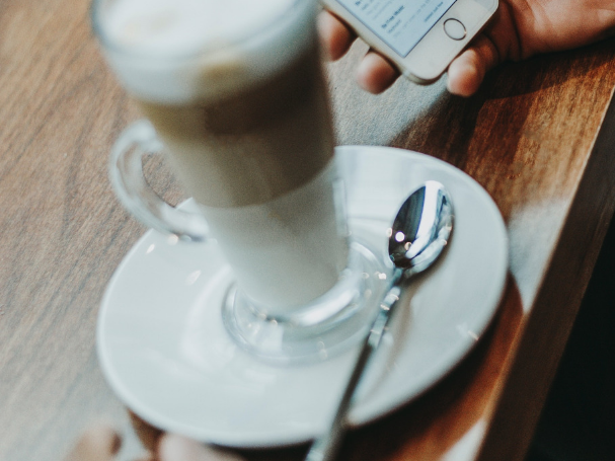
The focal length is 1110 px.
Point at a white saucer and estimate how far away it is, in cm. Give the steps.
Location: (297, 398)
Edges: (108, 380), (507, 249)
Span in pixels = sqrt((507 - 108)^2 + (380 - 249)^2) = 420 px
True span: about 14.0 cm
Distance = focal length * true span / span in pixels = 1110 * 14.0 / 420 = 37.0 cm
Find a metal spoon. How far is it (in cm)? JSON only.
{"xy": [408, 260], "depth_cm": 38.7}
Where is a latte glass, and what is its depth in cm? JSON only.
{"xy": [238, 130], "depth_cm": 34.3}
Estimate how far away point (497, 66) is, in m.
0.47
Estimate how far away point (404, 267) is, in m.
0.39
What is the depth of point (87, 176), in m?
0.45
